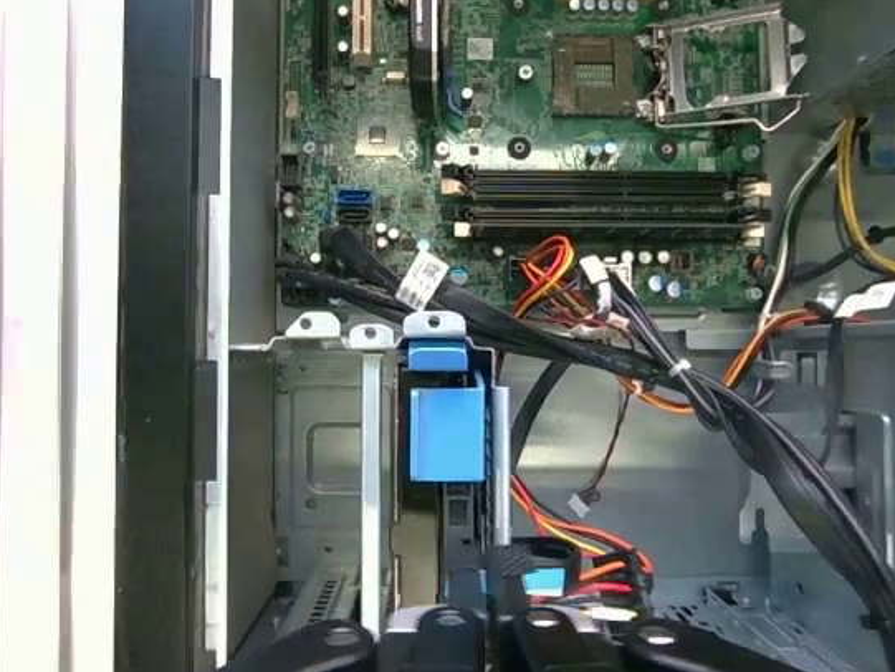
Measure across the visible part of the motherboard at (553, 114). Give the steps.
Actual span ≈ 23.0 cm
Edge pixels: (280, 114), (743, 114)
Apparent span = 743 - 280 = 463 px
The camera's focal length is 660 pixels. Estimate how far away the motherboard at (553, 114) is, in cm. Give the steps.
Depth = focal length * actual span / apparent span = 660 * 23.0 / 463 = 32.8 cm
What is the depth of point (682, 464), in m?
0.344
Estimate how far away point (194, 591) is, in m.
0.170
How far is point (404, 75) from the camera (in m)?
0.331
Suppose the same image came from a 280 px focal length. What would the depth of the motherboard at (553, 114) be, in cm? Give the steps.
Depth = focal length * actual span / apparent span = 280 * 23.0 / 463 = 13.9 cm
